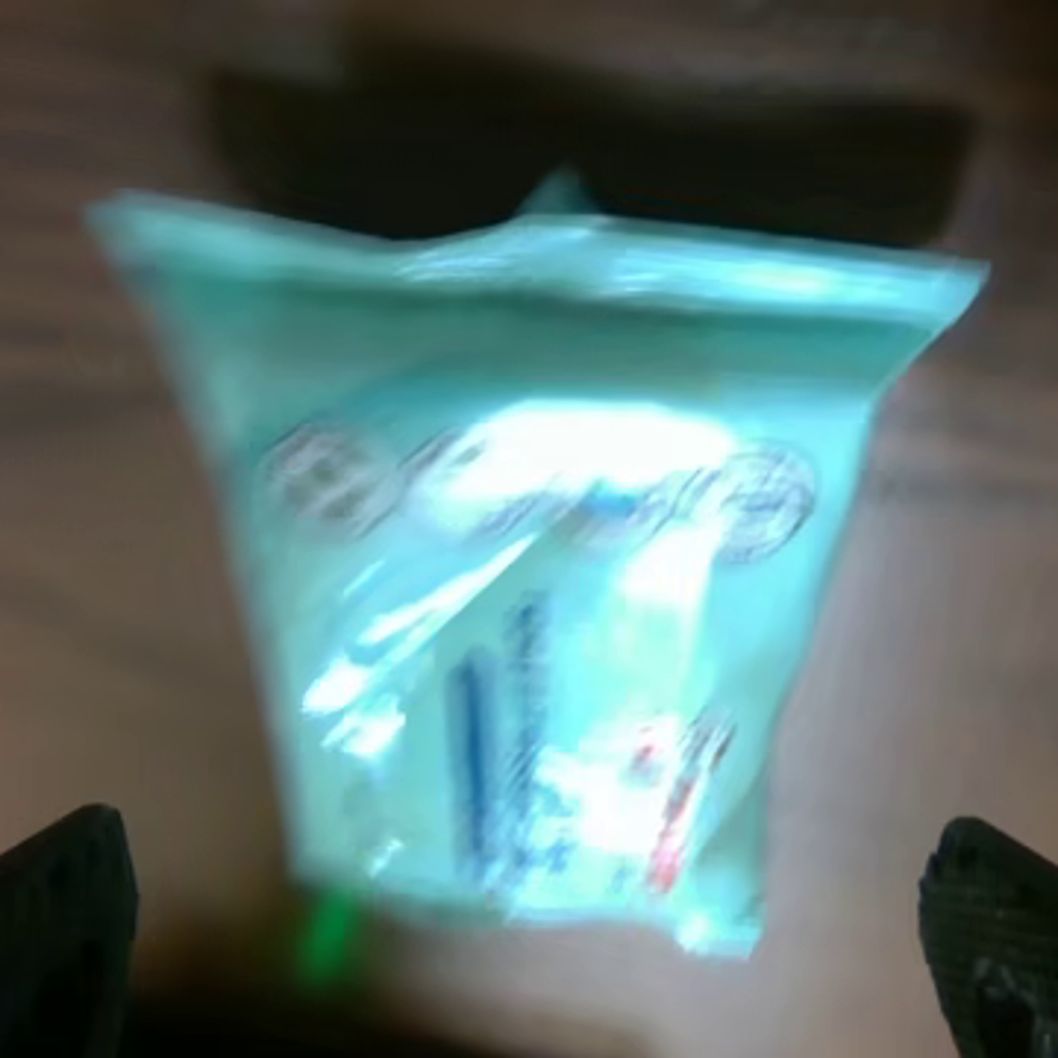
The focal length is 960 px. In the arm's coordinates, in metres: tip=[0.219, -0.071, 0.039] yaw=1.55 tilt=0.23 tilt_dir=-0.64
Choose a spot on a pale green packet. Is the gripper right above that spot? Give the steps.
Pale green packet: pixel (527, 412)
Where the gripper would land: (559, 685)
Offset right in the image ~ -0.005 m
Offset up in the image ~ 0.035 m
Image right, in the arm's axes = (cos(yaw), sin(yaw)) = (cos(1.55), sin(1.55)) = (0.021, 1.000)
Image up, in the arm's axes = (-sin(yaw), cos(yaw)) = (-1.000, 0.021)
Move = offset right * image right + offset up * image up = -0.005 * (0.021, 1.000) + 0.035 * (-1.000, 0.021) = (-0.035, -0.004) m
Goal = tip + move = (0.219, -0.071) + (-0.035, -0.004) = (0.184, -0.075) m
Distance to move = sqrt((-0.035)**2 + (-0.004)**2) = 0.035 m
Lined up (within 0.02 m)? 0.035 >= 0.02, so no
